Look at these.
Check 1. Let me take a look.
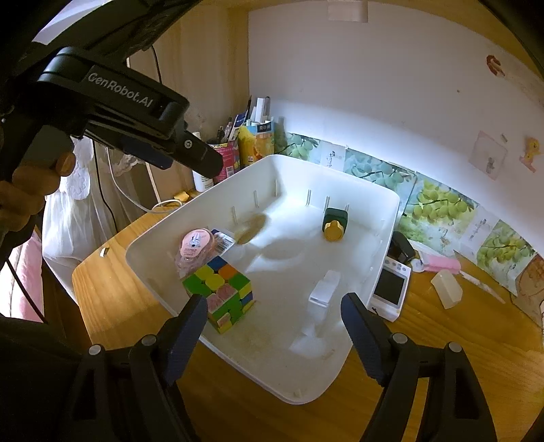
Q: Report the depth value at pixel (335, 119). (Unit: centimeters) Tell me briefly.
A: From the viewpoint of this photo, pixel (335, 119) is 36.7 centimetres away.
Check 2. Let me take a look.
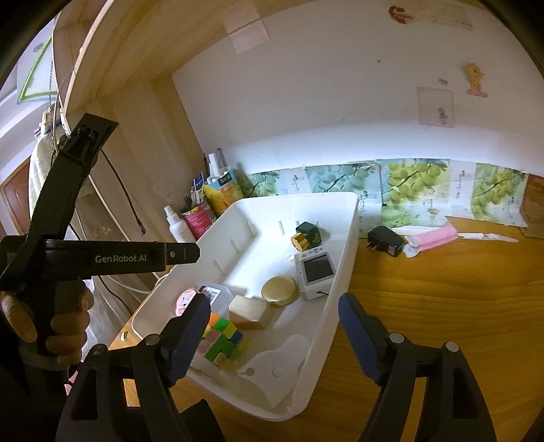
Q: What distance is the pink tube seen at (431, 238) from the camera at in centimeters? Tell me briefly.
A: The camera sees the pink tube seen at (431, 238) at a depth of 26.0 centimetres.
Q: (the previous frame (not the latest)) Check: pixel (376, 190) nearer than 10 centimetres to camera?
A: No.
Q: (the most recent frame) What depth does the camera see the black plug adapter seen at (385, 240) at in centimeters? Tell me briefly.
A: The range from the camera to the black plug adapter seen at (385, 240) is 29.2 centimetres.
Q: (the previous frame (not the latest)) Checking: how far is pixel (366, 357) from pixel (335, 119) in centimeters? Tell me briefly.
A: The segment joining pixel (366, 357) and pixel (335, 119) has a length of 42.6 centimetres.
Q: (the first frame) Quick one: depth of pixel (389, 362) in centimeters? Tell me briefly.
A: The range from the camera to pixel (389, 362) is 6.1 centimetres.
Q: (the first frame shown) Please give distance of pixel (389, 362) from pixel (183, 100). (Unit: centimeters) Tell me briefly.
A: Taking depth into account, pixel (389, 362) and pixel (183, 100) are 13.1 centimetres apart.
